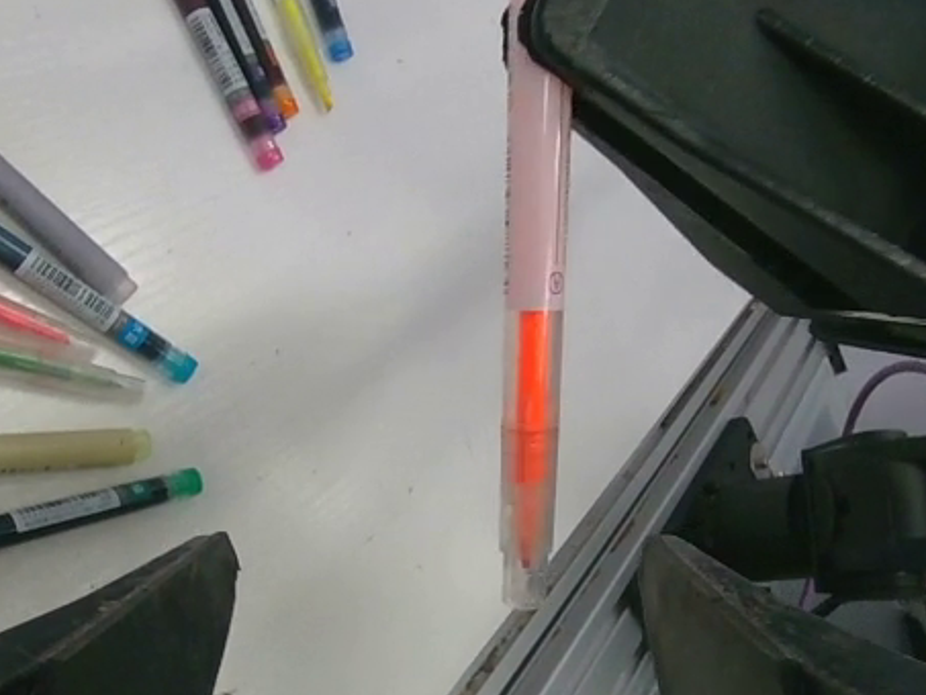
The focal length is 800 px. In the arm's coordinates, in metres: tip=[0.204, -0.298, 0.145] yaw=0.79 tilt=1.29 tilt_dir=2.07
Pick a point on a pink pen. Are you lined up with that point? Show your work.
Pink pen: at (536, 97)
Going straight down, the gripper lands at: (133, 603)
Gap right in the picture ≈ -0.022 m (measured in the arm's xy plane; from this camera angle, the point appears right of the landing spot)
Gap up in the picture ≈ 0.060 m
Picture right, in the arm's axes = (cos(yaw), sin(yaw)) = (cos(0.79), sin(0.79)) = (0.704, 0.710)
Picture up, in the arm's axes = (-sin(yaw), cos(yaw)) = (-0.710, 0.704)
Move = gap right × picture right + gap up × picture up = -0.022 × (0.704, 0.710) + 0.060 × (-0.710, 0.704) = (-0.058, 0.027) m
New position = tip + move = (0.204, -0.298) + (-0.058, 0.027) = (0.146, -0.271) m
Distance to move = √((-0.058)² + 0.027²) = 0.064 m
Lined up (within 0.02 m)? 0.064 ≥ 0.02, so no
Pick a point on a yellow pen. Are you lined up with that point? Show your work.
Yellow pen: at (291, 21)
Going straight down, the gripper lands at: (133, 603)
Gap right in the picture ≈ 0.034 m
Gap up in the picture ≈ 0.235 m
Picture right, in the arm's axes = (cos(yaw), sin(yaw)) = (cos(0.79), sin(0.79)) = (0.704, 0.710)
Picture up, in the arm's axes = (-sin(yaw), cos(yaw)) = (-0.710, 0.704)
Move = gap right × picture right + gap up × picture up = 0.034 × (0.704, 0.710) + 0.235 × (-0.710, 0.704) = (-0.143, 0.190) m
New position = tip + move = (0.204, -0.298) + (-0.143, 0.190) = (0.061, -0.108) m
Distance to move = √((-0.143)² + 0.190²) = 0.238 m
Lined up (within 0.02 m)? 0.238 ≥ 0.02, so no
